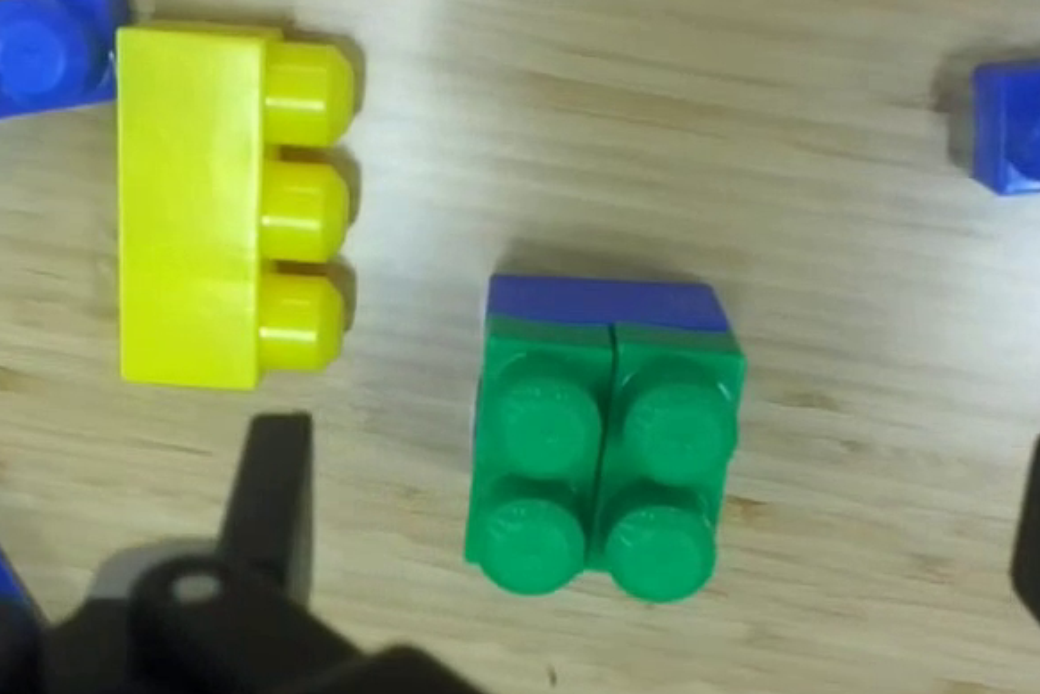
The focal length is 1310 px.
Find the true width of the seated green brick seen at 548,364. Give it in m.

Close to 0.031 m.

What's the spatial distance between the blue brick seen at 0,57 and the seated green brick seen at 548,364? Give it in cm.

My estimate is 15.7 cm.

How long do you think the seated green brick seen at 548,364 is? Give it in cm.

About 6.6 cm, I think.

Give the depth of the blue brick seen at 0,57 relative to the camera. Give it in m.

0.328 m, roughly.

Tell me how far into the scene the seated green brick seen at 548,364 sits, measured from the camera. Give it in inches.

Roughly 12.2 in.

